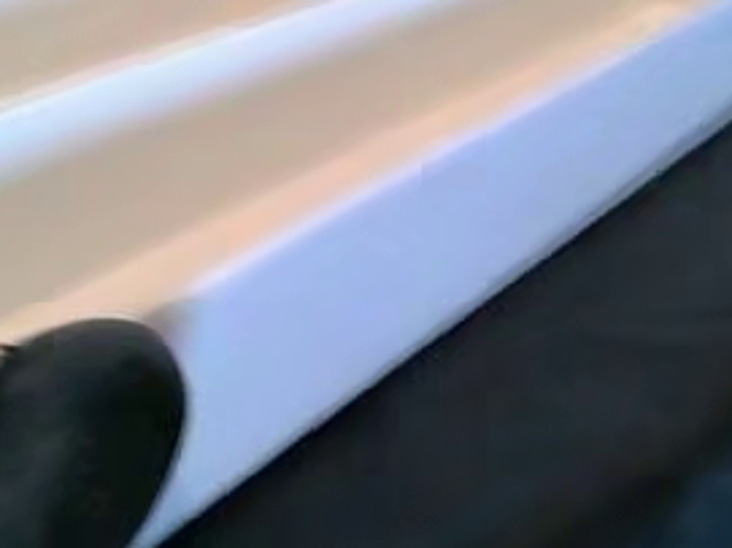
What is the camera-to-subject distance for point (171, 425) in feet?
0.311

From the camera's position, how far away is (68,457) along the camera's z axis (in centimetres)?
7.5

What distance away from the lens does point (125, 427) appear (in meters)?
0.083

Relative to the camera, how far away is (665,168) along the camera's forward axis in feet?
0.768

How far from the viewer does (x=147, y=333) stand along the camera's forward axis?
0.099 metres

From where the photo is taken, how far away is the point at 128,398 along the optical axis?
0.085 meters

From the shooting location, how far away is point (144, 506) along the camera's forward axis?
0.089 m

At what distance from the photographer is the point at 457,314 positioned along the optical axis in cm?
17.8
